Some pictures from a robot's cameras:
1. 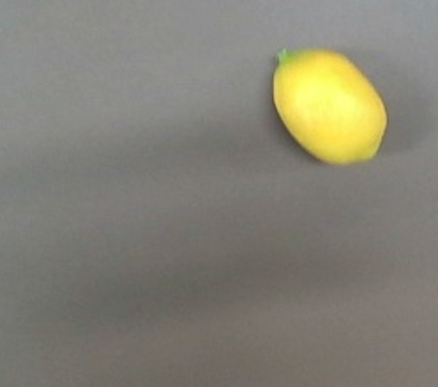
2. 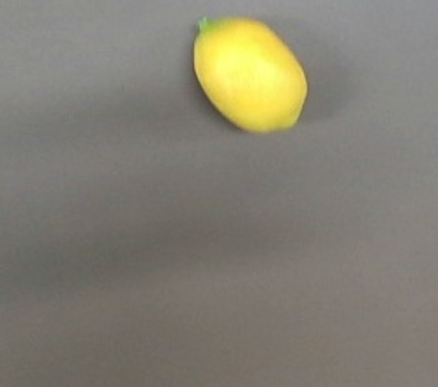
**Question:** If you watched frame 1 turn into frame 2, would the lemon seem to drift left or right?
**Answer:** Left.

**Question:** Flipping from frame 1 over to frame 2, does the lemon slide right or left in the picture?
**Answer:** Left.

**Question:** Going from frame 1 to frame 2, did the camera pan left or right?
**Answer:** Right.

